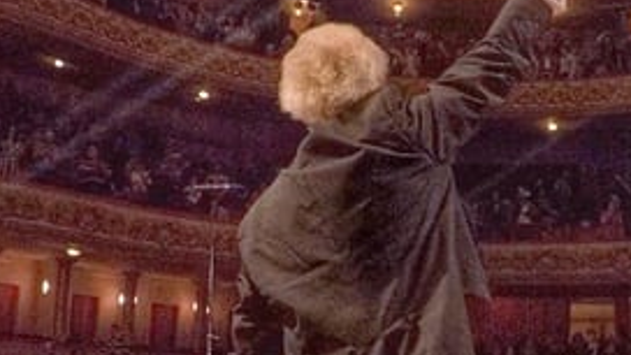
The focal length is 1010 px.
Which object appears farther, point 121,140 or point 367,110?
point 121,140

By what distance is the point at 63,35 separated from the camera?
22.5 m

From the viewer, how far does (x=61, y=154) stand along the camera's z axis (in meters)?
23.1

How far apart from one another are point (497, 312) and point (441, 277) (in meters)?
24.7

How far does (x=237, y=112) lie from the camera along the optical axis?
27160mm

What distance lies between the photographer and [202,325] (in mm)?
27190

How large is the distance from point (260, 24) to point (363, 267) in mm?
24380

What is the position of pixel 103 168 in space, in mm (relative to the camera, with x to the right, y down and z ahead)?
(-4623, -209, 23139)

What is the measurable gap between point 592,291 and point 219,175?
9.71 m

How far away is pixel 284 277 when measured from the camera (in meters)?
2.40

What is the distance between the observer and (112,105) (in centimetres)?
2545

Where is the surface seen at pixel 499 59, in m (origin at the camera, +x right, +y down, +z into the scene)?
(0.40, -0.26, 2.18)

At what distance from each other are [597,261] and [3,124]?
13804 mm

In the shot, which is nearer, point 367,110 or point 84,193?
point 367,110

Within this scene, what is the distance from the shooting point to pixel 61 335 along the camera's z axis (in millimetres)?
24916

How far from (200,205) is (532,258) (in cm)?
799

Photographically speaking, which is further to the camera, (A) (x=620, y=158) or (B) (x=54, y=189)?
(A) (x=620, y=158)

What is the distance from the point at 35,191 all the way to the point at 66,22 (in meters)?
3.71

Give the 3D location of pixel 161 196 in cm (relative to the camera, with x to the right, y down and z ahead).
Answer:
(-347, 42, 2375)

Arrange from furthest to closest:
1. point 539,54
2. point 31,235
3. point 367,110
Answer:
point 539,54
point 31,235
point 367,110

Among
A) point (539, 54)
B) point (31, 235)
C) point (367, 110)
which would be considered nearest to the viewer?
point (367, 110)

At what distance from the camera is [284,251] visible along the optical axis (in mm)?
2440

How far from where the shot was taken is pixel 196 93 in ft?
84.8
